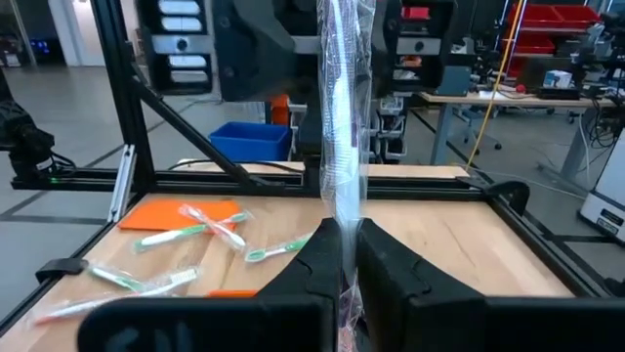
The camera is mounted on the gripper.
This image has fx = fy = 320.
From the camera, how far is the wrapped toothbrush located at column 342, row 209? That's 10.1 cm.
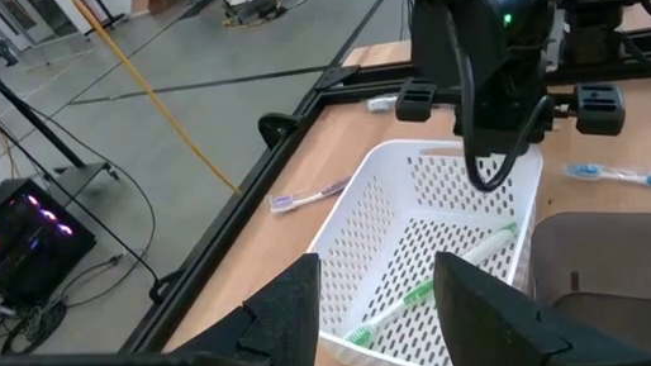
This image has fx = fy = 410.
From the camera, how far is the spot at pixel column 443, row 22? That's 23.3 cm.
